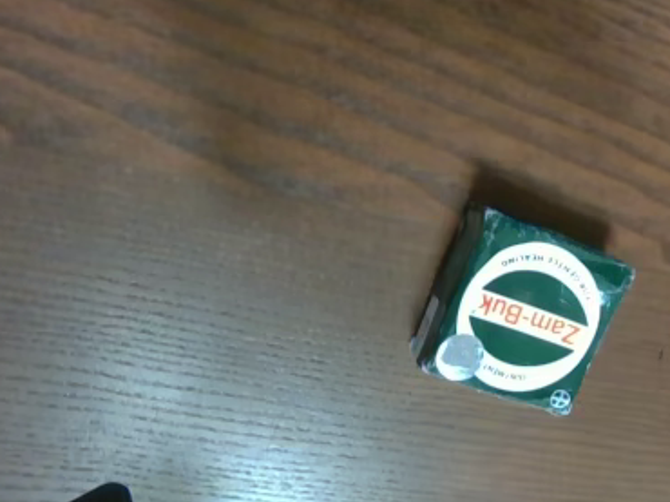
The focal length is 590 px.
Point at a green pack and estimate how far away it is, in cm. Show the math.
Pixel: (529, 290)
Endpoints: (437, 280), (598, 345)
Span in pixels = √((598 - 437)² + (345 - 280)²) = 174 px
True span ≈ 6.5 cm
Depth = focal length · true span / span in pixels = 590 · 6.5 / 174 = 22.0 cm
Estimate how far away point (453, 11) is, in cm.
20.6
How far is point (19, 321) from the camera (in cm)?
19.8
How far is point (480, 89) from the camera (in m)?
0.215
